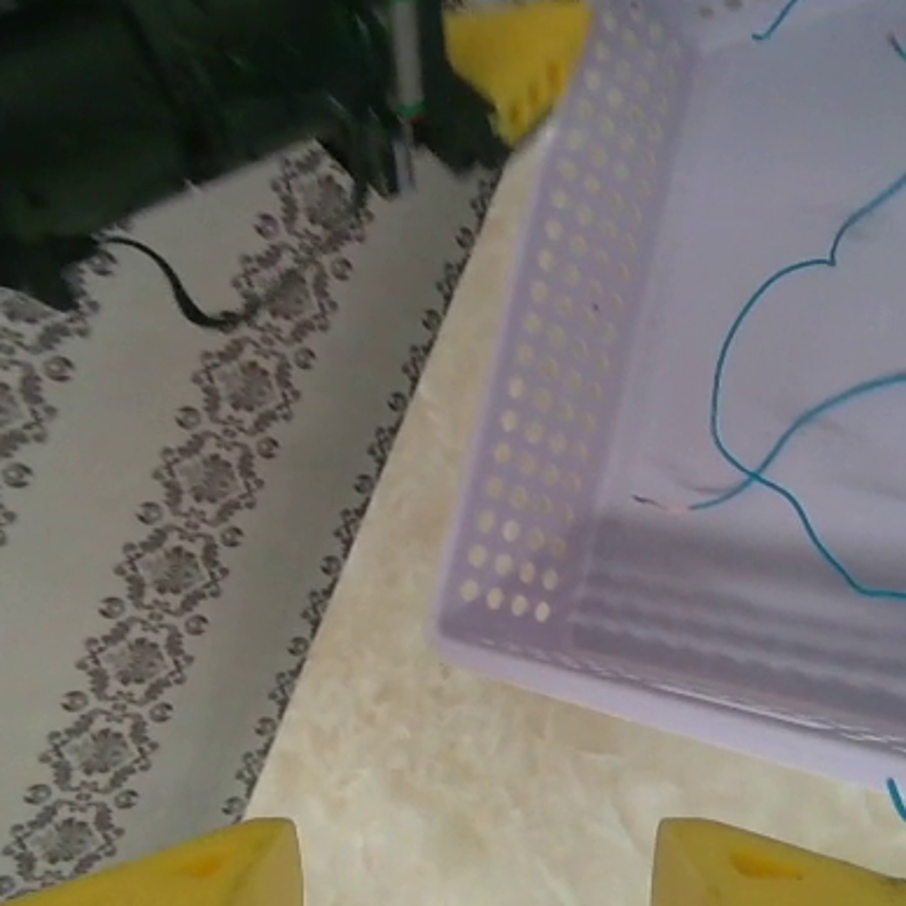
1. If we only count the gripper's forward direction, how far is the lavender perforated plastic basket near (713, 155) from the fingertips in centimetres?
About 40 cm
2. sideways and vertical correction to aim the gripper at the lavender perforated plastic basket near (713, 155) in centimetres?
Right by 12 cm, up by 4 cm
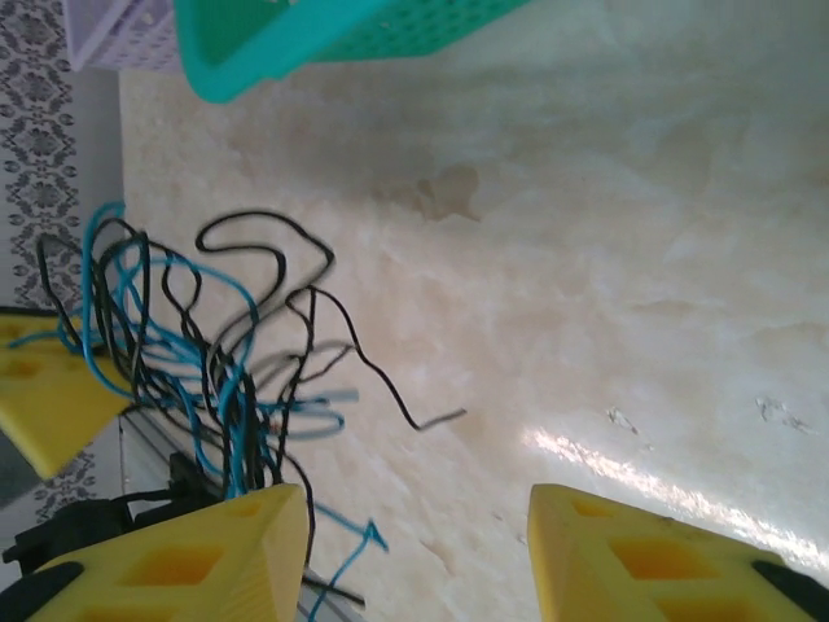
3. If we only count the gripper's forward direction, how far is the lavender perforated plastic basket near (110, 33) from the fingertips in centimetres?
About 33 cm
4. sideways and vertical correction to aim the gripper at the lavender perforated plastic basket near (110, 33) in centimetres?
Left by 21 cm, up by 10 cm
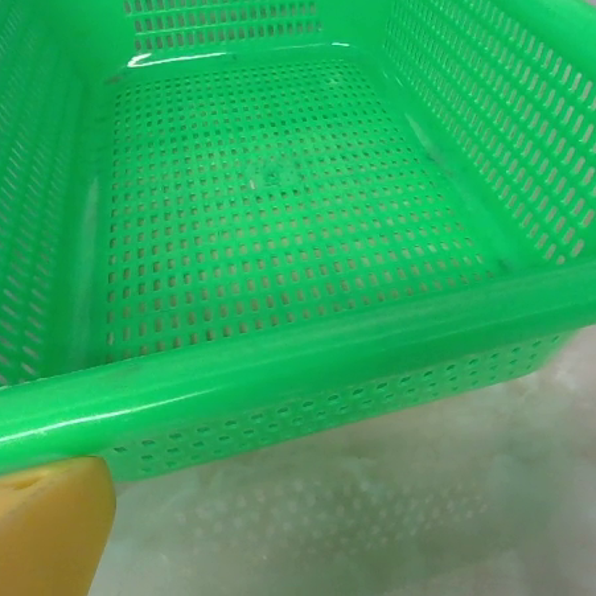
5. If we only count the gripper's forward direction, how far is the bright green perforated plastic basket near (264, 204) from the fingertips in centimetres?
About 19 cm
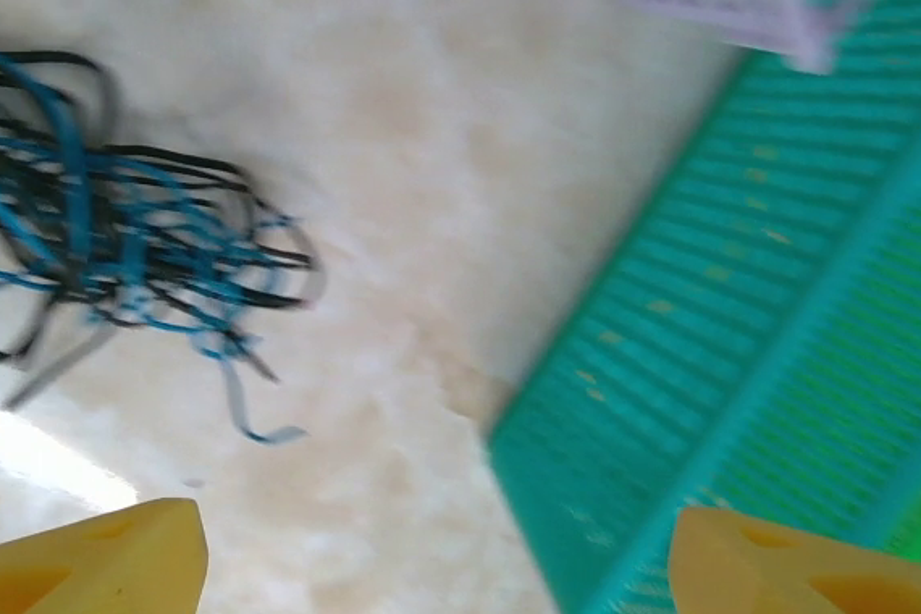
6. If we only count the gripper's forward direction, how far is the teal basket near (758, 361) from the fingertips in centimetres?
About 11 cm
